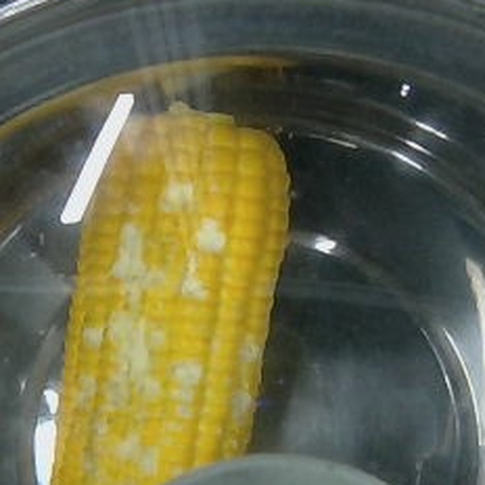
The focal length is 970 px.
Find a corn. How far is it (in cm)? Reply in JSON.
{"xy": [187, 216], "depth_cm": 22.5}
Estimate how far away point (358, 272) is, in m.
0.285
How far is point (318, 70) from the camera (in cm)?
20.9
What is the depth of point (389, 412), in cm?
29.2
